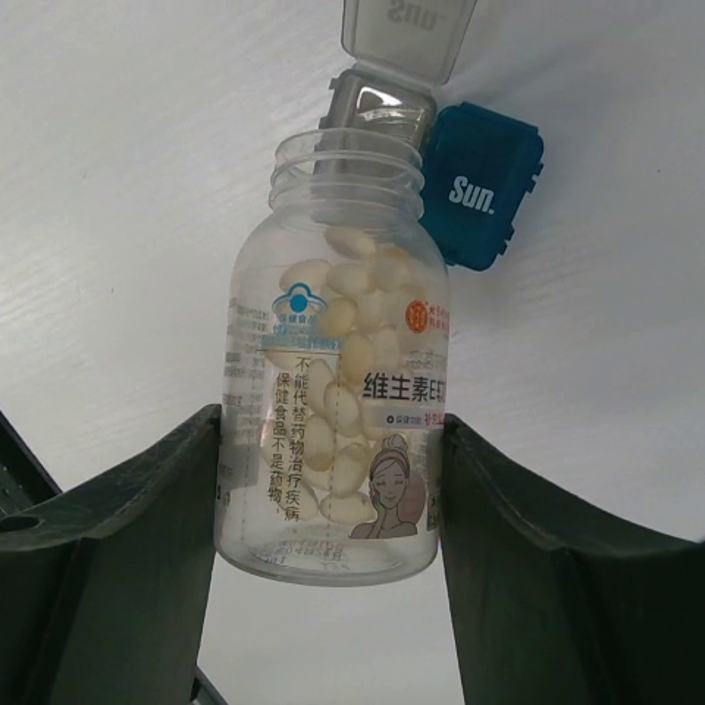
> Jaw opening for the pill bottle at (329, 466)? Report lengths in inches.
Roughly 1.8 inches.
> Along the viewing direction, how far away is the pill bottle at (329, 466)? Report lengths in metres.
Maybe 0.110 metres.
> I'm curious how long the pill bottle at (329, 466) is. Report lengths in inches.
3.6 inches or so.
